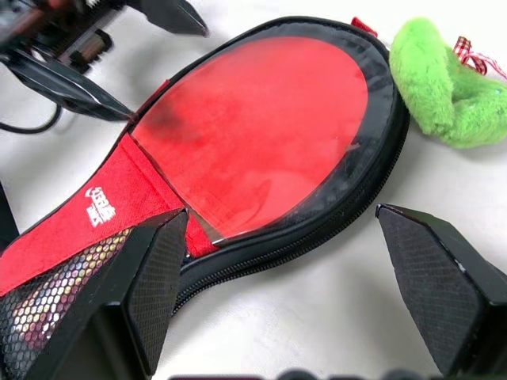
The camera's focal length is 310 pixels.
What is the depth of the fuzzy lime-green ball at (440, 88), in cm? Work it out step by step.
Physical span ≈ 6.3 cm
Opposite edges: (392, 47), (500, 139)
Span in the image = √((500 − 392)² + (139 − 47)²) = 142 px
Depth = focal length × physical span / span in the image = 310 × 6.3 / 142 = 13.8 cm
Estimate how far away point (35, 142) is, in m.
0.287
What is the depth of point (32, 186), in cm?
26.2
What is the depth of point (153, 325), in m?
0.071
